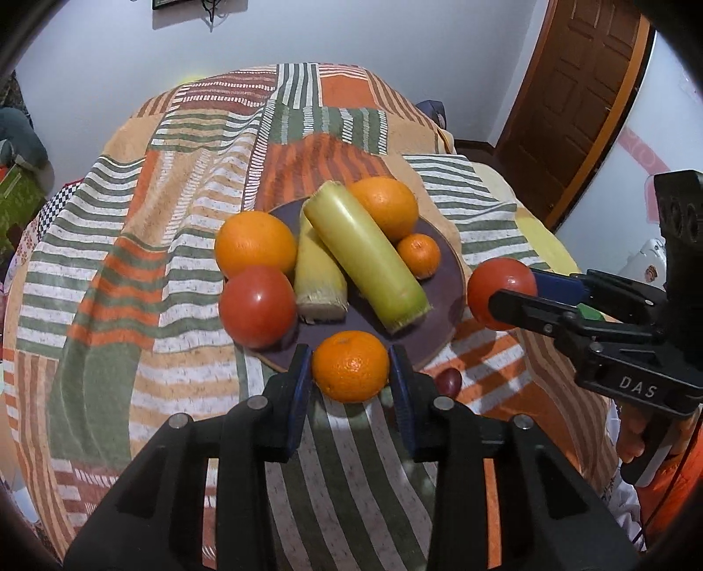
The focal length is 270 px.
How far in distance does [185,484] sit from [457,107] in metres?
2.063

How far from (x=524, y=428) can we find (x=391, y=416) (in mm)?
110

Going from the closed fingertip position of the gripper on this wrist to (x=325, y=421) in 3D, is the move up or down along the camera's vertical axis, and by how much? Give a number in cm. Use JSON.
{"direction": "down", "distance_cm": 5.0}

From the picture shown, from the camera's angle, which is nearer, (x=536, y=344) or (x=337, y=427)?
(x=337, y=427)

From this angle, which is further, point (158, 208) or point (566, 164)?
point (566, 164)

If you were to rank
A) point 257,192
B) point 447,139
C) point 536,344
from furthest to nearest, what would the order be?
point 447,139
point 257,192
point 536,344

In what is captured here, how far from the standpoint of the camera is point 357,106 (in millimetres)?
434

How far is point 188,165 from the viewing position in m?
0.283

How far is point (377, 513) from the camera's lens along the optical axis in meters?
0.110

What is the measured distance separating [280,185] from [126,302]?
200 millimetres

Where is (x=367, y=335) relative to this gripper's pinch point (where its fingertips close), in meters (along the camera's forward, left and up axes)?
(-0.014, -0.007, 0.012)

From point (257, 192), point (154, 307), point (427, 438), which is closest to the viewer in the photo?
point (427, 438)

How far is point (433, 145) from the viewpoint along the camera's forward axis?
0.470m

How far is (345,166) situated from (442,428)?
12.68 inches

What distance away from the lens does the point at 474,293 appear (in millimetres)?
152

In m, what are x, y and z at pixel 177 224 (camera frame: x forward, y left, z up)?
(0.242, 0.189, 0.063)

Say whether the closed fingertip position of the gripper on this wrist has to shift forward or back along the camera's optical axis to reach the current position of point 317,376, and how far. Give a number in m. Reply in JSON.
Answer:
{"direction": "back", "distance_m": 0.024}

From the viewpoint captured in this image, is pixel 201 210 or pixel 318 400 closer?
pixel 318 400

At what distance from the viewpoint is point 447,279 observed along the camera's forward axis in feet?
0.707

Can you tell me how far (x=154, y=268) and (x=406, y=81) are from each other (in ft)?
5.253

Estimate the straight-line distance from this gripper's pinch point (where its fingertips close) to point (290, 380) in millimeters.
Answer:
45

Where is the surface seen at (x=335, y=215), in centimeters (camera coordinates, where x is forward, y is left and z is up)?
(17.2, 1.1, 4.4)

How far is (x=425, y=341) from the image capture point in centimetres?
18.0

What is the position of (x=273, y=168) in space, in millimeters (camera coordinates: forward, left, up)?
(282, 91, 133)

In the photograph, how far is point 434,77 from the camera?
1.226m

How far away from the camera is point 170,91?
1.087 ft

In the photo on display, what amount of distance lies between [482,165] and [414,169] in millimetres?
180
